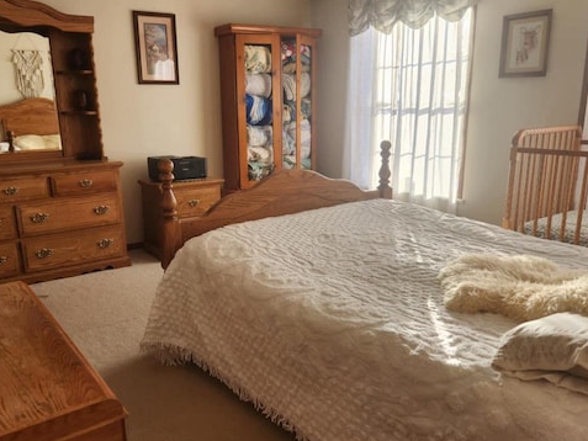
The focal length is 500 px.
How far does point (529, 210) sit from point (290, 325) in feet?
7.74

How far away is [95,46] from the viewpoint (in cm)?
387

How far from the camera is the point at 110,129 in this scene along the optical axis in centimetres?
405

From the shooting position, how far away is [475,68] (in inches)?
153

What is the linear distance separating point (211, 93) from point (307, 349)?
342cm

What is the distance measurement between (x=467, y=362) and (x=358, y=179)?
362cm

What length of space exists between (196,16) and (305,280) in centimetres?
331

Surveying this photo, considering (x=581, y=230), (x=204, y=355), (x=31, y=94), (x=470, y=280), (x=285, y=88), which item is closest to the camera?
(x=470, y=280)

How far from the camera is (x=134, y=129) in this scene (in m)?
4.17

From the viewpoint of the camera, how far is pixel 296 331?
1.66m

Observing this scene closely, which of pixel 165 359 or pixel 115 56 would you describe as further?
pixel 115 56

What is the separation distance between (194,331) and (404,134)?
2896 mm

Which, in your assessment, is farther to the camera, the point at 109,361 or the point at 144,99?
the point at 144,99

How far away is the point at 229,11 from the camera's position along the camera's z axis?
4.54 metres

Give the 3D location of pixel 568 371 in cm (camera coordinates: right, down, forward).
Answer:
(62, 34, 119)

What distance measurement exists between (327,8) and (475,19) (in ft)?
5.25

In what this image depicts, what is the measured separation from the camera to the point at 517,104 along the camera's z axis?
146 inches

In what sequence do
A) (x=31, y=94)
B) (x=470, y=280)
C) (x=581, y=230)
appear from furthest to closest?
(x=31, y=94) > (x=581, y=230) > (x=470, y=280)

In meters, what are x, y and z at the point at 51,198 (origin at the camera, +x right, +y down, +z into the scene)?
(-1.69, -0.15, 3.41)

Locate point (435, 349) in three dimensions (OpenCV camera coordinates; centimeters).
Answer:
(38, 34, 137)

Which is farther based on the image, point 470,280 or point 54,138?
point 54,138

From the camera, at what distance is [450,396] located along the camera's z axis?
1261mm

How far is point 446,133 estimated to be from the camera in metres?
4.12
